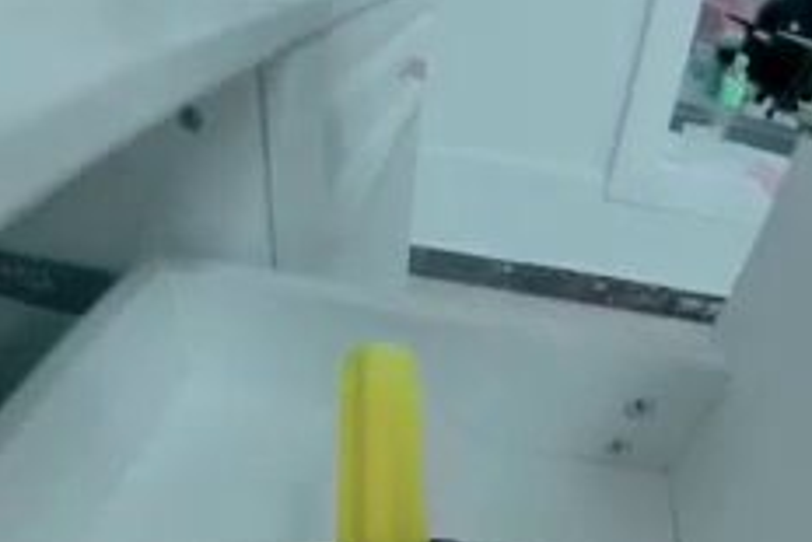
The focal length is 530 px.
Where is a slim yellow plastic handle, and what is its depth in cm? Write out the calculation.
Position in the image: (383, 480)
Endpoints: (337, 537), (425, 536)
Size in pixels = sqrt((425 - 337)**2 + (537 - 536)**2) = 88 px
True size ~ 1.9 cm
Depth = focal length * true size / size in pixels = 530 * 1.9 / 88 = 11.4 cm
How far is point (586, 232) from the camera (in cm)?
118.4
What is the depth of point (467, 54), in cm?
100.8
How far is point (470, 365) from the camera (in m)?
0.252
